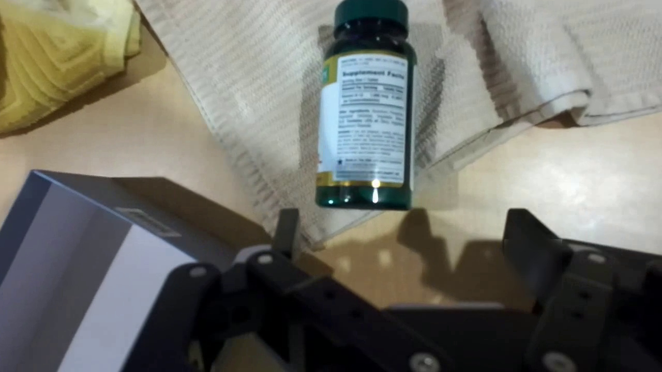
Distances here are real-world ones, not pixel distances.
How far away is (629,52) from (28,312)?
0.39 m

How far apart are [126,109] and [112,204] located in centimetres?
8.6

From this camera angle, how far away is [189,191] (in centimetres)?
24.2

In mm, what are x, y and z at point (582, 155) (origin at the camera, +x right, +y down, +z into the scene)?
(144, -18, 220)

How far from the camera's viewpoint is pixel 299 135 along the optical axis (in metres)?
0.23

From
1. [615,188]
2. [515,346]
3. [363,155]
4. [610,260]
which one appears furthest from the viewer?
[615,188]

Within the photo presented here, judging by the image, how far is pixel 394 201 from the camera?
183 millimetres

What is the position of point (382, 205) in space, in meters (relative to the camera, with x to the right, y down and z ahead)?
(0.024, 0.009, 0.182)

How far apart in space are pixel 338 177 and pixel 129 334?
0.18 m

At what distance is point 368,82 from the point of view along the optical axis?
18.7 cm

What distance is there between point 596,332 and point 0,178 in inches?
13.32

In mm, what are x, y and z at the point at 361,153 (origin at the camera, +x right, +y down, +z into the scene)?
(14, -16, 183)

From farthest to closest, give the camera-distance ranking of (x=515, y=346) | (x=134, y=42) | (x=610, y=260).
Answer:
1. (x=134, y=42)
2. (x=610, y=260)
3. (x=515, y=346)

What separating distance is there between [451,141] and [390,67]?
0.168 ft

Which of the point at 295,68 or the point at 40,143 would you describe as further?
the point at 40,143

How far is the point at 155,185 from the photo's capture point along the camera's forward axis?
9.66 inches

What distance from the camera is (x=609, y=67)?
0.21 metres

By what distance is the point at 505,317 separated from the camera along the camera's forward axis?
3.70 inches

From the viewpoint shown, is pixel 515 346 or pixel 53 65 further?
pixel 53 65

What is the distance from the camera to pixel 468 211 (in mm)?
226

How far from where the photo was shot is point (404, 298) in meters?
0.23

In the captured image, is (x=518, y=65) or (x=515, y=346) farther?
(x=518, y=65)

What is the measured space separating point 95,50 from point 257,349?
205 mm
